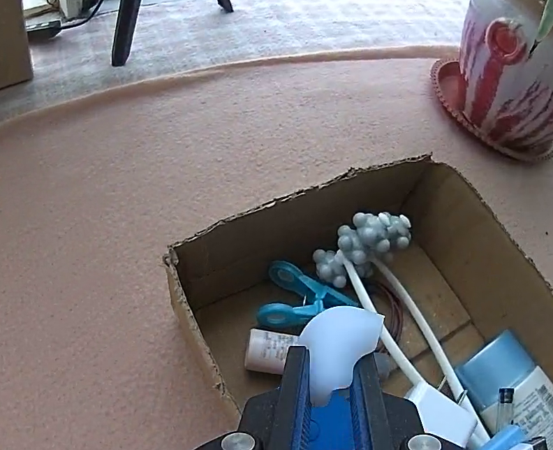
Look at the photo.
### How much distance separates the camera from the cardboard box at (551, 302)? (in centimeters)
It's roughly 19.4cm from the lens.

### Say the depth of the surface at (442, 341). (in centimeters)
Its depth is about 23.3cm.

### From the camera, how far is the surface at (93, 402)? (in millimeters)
Close to 190mm.

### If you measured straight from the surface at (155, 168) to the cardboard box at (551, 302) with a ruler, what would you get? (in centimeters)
approx 25.6cm

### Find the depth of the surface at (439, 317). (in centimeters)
I'd estimate 24.0cm.

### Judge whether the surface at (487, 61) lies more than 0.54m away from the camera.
no

